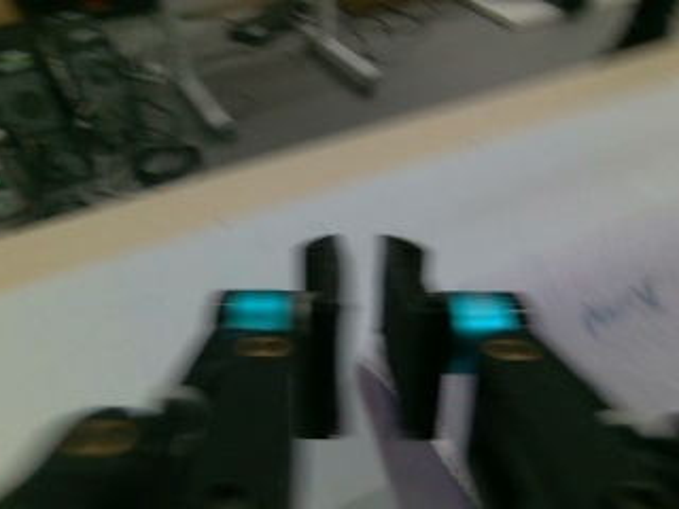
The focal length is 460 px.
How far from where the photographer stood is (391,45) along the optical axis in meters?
1.967

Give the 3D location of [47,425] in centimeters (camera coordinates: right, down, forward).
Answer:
(-13.7, 8.0, 20.8)

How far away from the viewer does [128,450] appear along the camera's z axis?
0.171ft

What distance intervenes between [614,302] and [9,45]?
1601 millimetres

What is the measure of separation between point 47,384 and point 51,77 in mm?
1356

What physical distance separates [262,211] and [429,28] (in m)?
2.062

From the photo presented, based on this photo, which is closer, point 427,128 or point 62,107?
point 427,128

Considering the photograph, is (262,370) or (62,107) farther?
(62,107)

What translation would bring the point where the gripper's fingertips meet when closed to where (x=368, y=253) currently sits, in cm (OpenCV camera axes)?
(1.4, -0.8, 16.6)

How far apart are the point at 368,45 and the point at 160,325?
6.475 ft

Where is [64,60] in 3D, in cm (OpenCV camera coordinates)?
(-79.3, -56.1, 127.9)

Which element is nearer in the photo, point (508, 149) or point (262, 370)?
point (262, 370)

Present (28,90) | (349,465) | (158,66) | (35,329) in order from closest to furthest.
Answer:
(349,465), (35,329), (28,90), (158,66)

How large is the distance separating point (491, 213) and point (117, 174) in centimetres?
135.9

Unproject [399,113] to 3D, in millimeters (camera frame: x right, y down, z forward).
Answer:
(207, -487, 1602)

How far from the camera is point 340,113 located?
161.0 cm

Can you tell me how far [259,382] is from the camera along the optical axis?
0.061 metres

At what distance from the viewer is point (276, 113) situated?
5.312 ft

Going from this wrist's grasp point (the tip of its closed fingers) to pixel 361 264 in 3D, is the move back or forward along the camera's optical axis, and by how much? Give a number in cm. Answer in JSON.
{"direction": "forward", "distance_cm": 16.1}

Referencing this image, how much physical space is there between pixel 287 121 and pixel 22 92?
78.3 centimetres

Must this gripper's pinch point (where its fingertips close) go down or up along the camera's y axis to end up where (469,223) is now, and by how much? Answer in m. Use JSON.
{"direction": "up", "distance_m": 0.027}

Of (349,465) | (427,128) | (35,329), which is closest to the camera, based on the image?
(349,465)

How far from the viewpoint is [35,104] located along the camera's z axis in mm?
1232

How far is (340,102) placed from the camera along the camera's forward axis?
166.1 cm

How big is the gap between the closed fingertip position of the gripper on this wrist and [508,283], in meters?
0.176

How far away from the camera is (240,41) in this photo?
203.0cm

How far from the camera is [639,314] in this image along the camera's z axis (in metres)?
0.249
